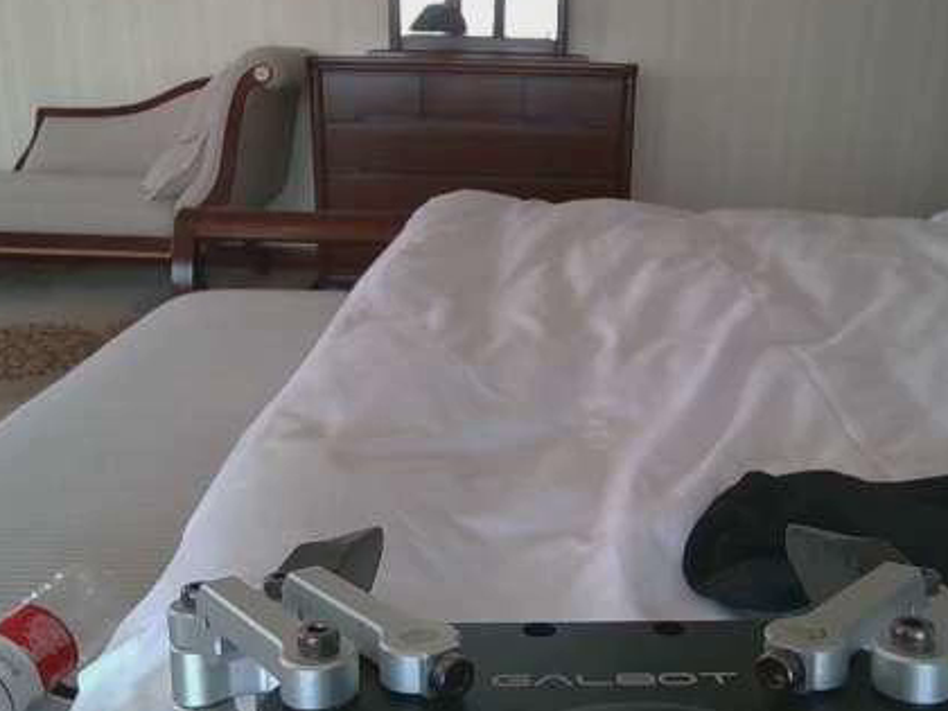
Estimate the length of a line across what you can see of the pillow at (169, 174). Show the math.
Physical span ≈ 25.3 cm
Opposite edges: (150, 199), (196, 141)
Span in the image = sqrt((196 - 150)^2 + (199 - 141)^2) = 74 px
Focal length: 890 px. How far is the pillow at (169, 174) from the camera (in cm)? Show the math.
Distance from the camera = focal length * physical span / span in the image = 890 * 25.3 / 74 = 304.3 cm
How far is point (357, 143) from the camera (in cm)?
315.8
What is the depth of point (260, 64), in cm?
284.3
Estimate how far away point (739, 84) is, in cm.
359.0
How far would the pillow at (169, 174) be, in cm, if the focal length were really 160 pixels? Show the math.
Distance from the camera = focal length * physical span / span in the image = 160 * 25.3 / 74 = 54.7 cm
